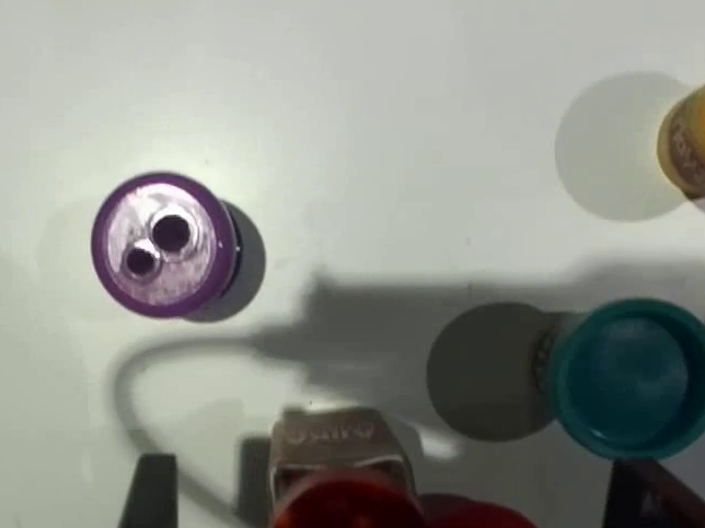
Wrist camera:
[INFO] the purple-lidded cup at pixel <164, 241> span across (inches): 2
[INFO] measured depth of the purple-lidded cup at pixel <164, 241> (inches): 10
